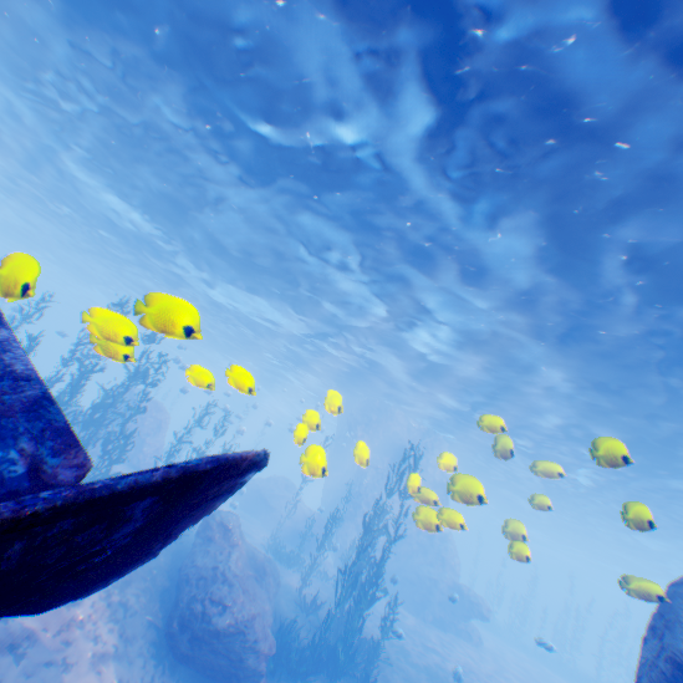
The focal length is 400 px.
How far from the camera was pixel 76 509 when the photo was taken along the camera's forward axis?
180cm

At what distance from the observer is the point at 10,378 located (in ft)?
8.48

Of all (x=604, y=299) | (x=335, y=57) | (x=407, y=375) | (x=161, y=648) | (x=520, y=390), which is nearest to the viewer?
(x=335, y=57)

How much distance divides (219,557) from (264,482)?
18093 mm

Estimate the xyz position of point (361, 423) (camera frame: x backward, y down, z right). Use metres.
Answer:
(-31.93, 6.61, 1.57)

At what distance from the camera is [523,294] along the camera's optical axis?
13497mm

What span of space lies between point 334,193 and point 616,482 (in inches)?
986

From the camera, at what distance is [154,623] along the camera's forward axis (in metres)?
10.9

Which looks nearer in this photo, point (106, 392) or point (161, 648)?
point (161, 648)

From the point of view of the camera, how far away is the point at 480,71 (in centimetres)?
815

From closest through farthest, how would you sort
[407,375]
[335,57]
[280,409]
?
1. [335,57]
2. [407,375]
3. [280,409]

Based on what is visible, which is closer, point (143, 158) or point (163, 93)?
point (163, 93)

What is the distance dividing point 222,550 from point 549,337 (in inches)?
560

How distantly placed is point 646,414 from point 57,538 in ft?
67.0

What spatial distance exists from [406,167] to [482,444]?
84.3ft

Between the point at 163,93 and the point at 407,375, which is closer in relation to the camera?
the point at 163,93

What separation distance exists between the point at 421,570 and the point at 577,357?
67.6 ft

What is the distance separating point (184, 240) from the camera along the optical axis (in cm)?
2257

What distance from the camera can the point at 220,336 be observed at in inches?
1564

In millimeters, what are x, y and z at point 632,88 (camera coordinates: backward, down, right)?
(-7299, -4523, 5210)

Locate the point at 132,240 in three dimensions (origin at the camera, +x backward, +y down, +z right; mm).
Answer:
(-26599, -6760, -14069)

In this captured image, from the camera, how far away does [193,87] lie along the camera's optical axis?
12.0m

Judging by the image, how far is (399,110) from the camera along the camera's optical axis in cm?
966
